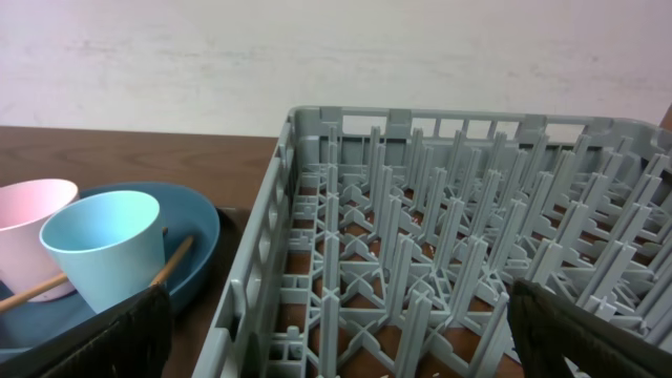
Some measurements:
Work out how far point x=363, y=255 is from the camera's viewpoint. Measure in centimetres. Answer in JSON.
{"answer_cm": 33.7}
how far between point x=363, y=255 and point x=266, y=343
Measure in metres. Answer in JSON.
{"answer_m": 0.133}
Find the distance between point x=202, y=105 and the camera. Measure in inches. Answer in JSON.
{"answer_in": 23.5}
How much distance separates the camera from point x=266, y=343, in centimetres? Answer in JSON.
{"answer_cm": 23.8}
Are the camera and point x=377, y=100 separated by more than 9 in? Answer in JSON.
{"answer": true}
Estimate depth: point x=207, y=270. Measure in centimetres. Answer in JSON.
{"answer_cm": 28.8}
